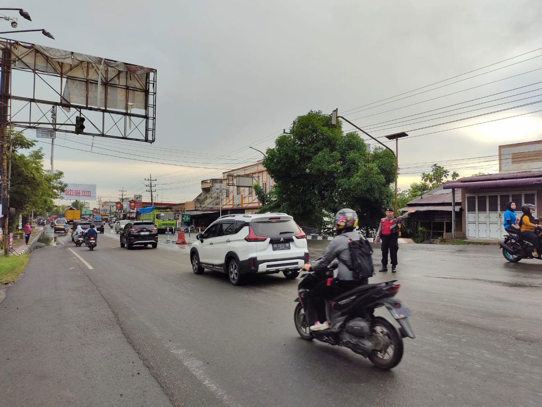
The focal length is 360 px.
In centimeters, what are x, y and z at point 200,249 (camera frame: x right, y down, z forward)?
(-214, 138, 1102)

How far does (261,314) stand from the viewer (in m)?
6.18

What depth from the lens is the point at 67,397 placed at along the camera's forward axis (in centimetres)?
348

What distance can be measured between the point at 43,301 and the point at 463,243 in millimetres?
20368

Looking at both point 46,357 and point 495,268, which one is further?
point 495,268

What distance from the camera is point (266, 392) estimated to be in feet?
11.2

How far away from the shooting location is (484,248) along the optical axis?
16859 millimetres

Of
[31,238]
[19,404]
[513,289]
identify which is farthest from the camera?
[31,238]

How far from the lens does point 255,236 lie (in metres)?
8.72

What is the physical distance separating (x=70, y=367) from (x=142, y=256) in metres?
14.2

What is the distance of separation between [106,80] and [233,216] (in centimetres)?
1183

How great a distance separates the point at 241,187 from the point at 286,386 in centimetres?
4709

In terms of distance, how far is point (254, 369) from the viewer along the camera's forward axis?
394 cm

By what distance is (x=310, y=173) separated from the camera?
93.0 feet

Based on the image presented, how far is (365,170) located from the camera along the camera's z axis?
80.8ft

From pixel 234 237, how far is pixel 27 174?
27.1m

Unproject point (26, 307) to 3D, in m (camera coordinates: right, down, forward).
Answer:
(-4.93, 2.10, 7.33)

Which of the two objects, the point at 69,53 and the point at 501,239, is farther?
the point at 501,239

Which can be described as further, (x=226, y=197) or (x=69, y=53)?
(x=226, y=197)

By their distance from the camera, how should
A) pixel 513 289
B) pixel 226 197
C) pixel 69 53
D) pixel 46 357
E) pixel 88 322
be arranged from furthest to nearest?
1. pixel 226 197
2. pixel 69 53
3. pixel 513 289
4. pixel 88 322
5. pixel 46 357

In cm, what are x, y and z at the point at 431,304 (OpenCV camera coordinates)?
(287, 180, 648)

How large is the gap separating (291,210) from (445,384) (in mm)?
26791

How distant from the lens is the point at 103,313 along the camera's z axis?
665 centimetres
